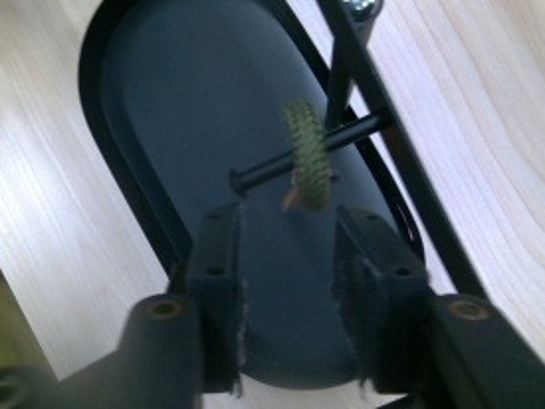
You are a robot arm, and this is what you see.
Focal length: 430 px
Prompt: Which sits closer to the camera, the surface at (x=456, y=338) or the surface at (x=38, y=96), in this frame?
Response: the surface at (x=456, y=338)

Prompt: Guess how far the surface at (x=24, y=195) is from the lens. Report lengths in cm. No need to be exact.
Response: 32 cm

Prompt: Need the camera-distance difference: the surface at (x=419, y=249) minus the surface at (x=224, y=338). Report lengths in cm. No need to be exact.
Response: 21 cm

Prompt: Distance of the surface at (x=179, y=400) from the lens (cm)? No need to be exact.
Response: 5 cm

